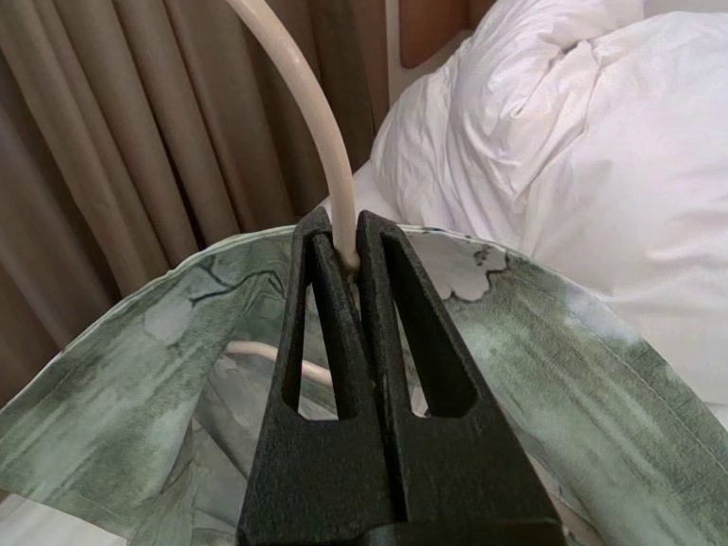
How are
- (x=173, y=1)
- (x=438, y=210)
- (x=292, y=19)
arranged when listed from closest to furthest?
(x=438, y=210) < (x=173, y=1) < (x=292, y=19)

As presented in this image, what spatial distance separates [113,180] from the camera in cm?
161.4

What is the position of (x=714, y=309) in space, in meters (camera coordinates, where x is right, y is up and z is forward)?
(0.460, -0.048, 0.847)

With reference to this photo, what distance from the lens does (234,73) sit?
1.829 meters

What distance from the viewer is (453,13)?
1.588 meters

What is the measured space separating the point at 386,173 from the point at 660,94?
1.840 feet

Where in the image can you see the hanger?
(266,35)

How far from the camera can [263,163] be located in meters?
2.009

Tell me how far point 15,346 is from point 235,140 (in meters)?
0.915

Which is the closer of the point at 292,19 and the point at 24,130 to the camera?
the point at 24,130

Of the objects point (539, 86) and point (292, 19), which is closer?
point (539, 86)

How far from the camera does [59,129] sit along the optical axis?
58.69 inches

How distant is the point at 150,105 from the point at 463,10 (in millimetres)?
894

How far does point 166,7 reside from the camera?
160.8 cm

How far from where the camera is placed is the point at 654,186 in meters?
0.868

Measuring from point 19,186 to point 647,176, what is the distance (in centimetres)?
151.2

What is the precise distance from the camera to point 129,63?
5.122 ft

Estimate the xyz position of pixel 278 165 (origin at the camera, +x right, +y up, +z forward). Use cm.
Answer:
(-30.2, 37.7, 210.3)
